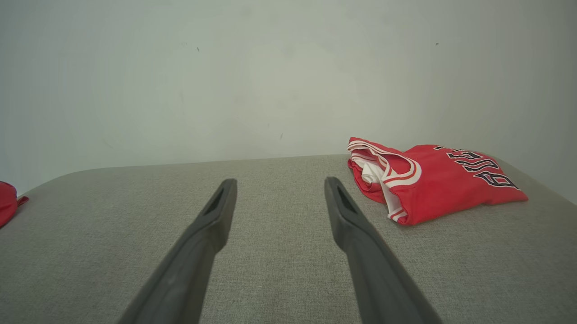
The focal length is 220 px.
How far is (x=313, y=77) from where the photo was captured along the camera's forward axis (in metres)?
0.52

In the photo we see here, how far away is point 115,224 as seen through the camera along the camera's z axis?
11.43 inches

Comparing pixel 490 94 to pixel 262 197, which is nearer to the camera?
pixel 262 197

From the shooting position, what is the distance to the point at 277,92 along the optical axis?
54.7 centimetres

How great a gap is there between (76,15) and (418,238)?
0.86m

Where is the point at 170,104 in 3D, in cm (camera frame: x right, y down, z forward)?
(-31.3, -15.2, 58.8)

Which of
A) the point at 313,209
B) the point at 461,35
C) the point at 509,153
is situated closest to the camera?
the point at 313,209

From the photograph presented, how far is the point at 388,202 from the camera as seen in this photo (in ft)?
0.85

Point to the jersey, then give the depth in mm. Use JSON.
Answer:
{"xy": [445, 186], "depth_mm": 260}

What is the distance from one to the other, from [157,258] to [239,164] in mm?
233

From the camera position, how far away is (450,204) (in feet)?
0.80

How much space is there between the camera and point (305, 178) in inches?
13.91

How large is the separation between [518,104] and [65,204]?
3.139 ft

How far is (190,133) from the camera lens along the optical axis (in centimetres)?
61.5

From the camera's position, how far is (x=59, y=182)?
1.557ft

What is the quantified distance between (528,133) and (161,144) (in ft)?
3.20

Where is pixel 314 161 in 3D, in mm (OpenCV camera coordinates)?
(51, 1, 418)

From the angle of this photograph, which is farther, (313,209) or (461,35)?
(461,35)
